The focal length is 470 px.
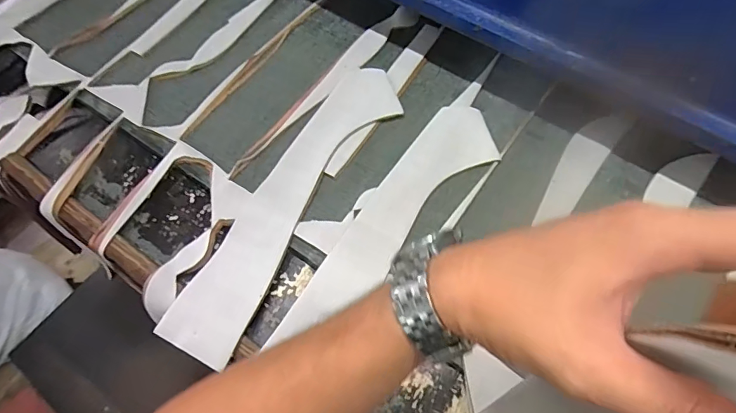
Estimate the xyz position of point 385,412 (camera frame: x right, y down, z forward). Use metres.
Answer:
(0.019, 0.223, 0.507)

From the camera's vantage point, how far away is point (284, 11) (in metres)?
0.767

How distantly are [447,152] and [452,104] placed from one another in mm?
82

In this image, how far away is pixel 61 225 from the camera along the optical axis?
639mm

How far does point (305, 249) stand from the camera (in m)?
0.569

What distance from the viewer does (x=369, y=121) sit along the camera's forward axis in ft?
2.118

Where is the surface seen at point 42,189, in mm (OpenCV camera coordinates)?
(-446, -24, 639)

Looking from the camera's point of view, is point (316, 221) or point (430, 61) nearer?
point (316, 221)

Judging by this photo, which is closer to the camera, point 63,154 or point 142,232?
point 142,232

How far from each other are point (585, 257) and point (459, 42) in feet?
1.979

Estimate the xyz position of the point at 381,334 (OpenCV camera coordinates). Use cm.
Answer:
(0.6, 6.1, 22.4)

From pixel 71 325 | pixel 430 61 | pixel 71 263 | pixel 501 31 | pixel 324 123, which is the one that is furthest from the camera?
pixel 71 263

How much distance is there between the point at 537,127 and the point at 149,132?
21.27 inches

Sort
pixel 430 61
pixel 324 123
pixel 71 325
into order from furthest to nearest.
pixel 71 325 → pixel 430 61 → pixel 324 123

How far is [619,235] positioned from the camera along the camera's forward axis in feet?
0.594

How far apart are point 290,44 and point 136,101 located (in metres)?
0.241

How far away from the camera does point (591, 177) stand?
0.598m

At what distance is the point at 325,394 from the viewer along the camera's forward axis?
0.231 m

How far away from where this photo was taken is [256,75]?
2.287ft

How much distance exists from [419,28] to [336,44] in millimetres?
132

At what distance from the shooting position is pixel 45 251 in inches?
73.30

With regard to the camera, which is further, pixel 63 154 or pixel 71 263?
pixel 71 263

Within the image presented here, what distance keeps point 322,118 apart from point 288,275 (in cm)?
22.1
